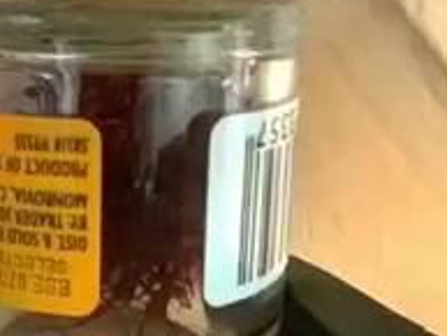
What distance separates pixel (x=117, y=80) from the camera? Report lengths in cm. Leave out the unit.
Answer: 6.8
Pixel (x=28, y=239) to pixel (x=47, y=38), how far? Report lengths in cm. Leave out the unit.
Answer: 1.9
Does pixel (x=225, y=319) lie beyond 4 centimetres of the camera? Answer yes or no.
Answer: yes
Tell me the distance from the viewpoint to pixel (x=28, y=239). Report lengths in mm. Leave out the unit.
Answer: 70
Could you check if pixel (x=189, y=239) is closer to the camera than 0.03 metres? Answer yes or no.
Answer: no
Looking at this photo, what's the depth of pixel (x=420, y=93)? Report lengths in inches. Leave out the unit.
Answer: 4.5
